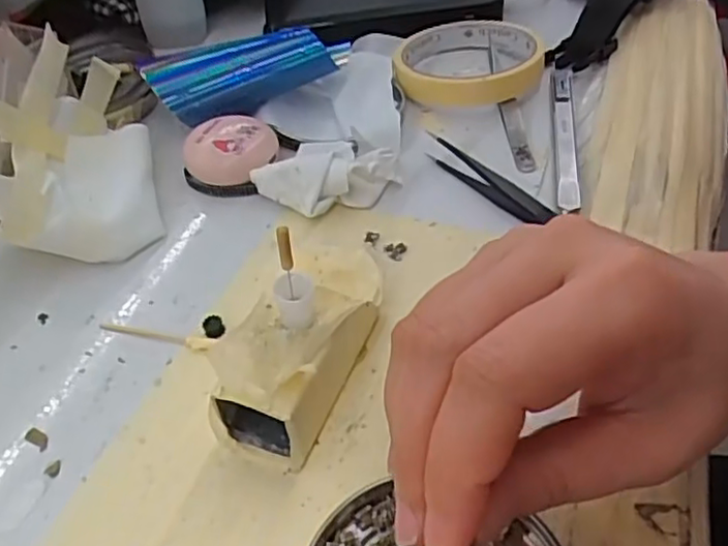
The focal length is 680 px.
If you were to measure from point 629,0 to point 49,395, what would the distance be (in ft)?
1.350

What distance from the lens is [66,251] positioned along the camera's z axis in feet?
1.017

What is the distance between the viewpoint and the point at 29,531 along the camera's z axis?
22.9 cm

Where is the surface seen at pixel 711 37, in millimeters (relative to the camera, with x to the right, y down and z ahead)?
(222, -150, 438)

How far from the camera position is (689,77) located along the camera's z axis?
403 mm

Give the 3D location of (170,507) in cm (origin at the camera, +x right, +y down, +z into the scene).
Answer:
(-6.6, 8.0, 23.3)

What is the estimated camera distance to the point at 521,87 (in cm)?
38.6

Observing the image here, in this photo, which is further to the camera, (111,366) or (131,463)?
(111,366)

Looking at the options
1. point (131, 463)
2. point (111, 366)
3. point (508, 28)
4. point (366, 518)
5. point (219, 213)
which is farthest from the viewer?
point (508, 28)

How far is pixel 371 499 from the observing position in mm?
224

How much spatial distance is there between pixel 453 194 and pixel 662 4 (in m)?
0.236

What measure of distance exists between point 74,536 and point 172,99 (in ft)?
0.772

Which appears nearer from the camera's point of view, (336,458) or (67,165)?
(336,458)

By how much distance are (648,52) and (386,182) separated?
0.664ft

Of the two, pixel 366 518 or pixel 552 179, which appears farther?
pixel 552 179

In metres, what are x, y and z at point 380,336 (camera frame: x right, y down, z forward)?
(0.006, 0.026, 0.279)

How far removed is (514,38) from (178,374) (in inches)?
11.73

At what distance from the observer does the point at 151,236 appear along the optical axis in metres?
0.329

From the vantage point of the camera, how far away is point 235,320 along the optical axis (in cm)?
29.3

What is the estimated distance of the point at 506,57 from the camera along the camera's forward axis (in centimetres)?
44.2

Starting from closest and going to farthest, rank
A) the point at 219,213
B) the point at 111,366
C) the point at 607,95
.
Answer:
the point at 111,366 < the point at 219,213 < the point at 607,95

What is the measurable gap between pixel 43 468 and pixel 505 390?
0.183m

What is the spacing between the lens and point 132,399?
0.868 feet
